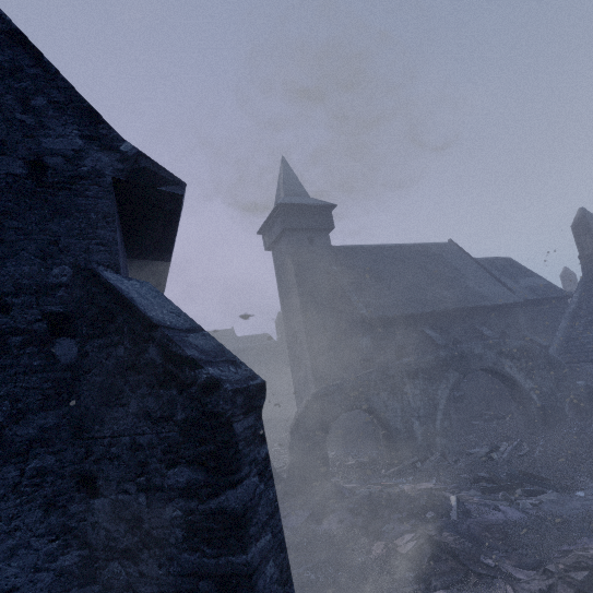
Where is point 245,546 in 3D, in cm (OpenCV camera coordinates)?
(-36, 173, 231)

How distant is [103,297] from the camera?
2.95m

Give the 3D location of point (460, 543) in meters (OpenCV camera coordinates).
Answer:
(3.59, 5.44, 7.54)

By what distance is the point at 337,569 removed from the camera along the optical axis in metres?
7.86

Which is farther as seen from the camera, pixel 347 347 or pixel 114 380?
pixel 347 347

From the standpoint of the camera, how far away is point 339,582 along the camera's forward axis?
23.7 ft

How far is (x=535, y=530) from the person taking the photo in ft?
26.6

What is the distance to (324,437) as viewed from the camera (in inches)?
541

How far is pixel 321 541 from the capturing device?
9170 millimetres

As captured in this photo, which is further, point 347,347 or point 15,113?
point 347,347

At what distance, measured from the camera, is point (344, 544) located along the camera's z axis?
8815 millimetres

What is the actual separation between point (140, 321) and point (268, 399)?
127ft

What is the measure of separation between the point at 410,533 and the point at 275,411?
32.2m

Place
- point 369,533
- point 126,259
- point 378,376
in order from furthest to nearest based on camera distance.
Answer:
point 378,376 > point 369,533 > point 126,259

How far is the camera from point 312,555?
8697mm

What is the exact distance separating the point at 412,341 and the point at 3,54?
20.8m

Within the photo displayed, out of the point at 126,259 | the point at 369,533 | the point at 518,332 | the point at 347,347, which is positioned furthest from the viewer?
the point at 518,332

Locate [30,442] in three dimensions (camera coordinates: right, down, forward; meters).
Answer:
(-2.17, 1.20, 2.72)

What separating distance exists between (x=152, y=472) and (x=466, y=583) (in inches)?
285

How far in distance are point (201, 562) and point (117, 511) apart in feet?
2.68

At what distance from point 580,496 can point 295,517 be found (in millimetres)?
8490

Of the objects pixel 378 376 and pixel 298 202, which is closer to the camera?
pixel 378 376

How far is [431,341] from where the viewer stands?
2073 centimetres
